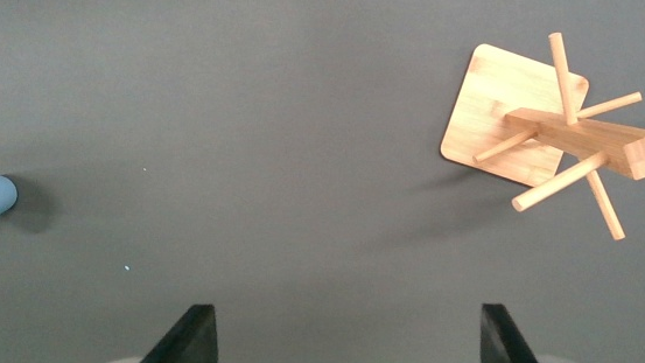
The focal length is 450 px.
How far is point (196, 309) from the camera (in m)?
0.14
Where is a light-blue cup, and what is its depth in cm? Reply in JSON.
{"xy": [5, 190], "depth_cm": 64.6}
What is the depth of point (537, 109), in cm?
61.7
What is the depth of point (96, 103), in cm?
64.7
